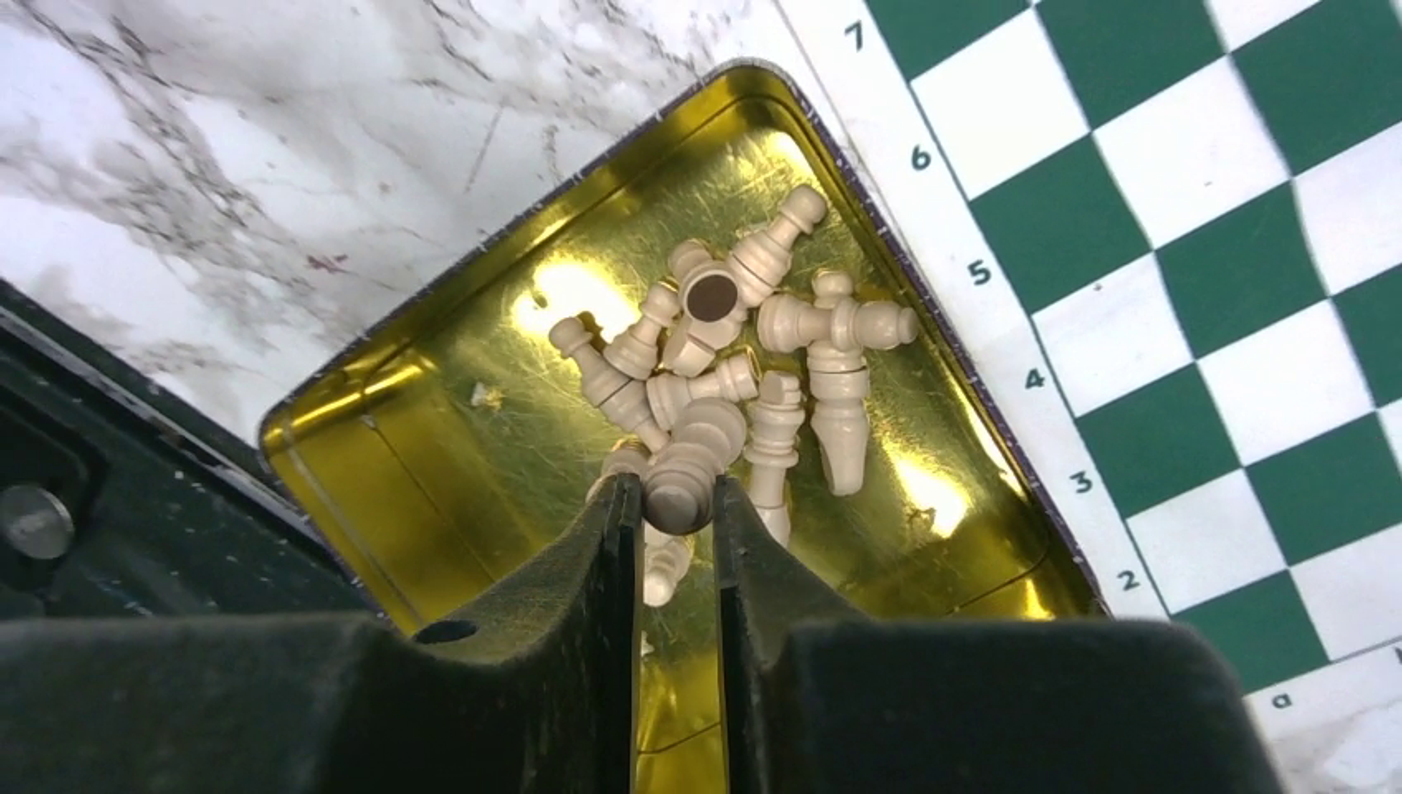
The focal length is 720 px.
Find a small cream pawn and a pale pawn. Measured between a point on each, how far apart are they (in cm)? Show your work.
Small cream pawn: pixel (630, 351), depth ≈ 20.9 cm
Pale pawn: pixel (733, 381), depth ≈ 21.0 cm
Difference in the image plane ≈ 3.1 cm
Depth difference = 21.0 - 20.9 = 0.1 cm
Straight-line distance = sqrt(difference in the image plane^2 + depth difference^2) = sqrt(3.1^2 + 0.1^2) = 3.1 cm
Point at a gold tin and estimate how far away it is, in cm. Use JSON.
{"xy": [435, 445], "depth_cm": 24.2}
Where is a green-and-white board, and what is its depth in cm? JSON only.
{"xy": [1131, 153], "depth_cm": 19.5}
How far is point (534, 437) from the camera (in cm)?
23.8
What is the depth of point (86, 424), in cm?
26.3
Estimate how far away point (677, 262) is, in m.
0.204
